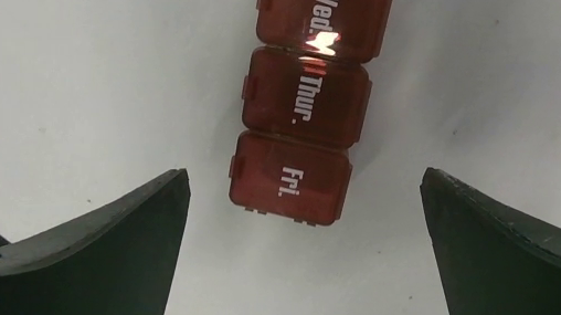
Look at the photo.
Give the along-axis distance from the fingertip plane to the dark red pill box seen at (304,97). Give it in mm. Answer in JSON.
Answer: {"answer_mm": 16}
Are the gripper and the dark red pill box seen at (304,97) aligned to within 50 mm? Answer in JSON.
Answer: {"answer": true}
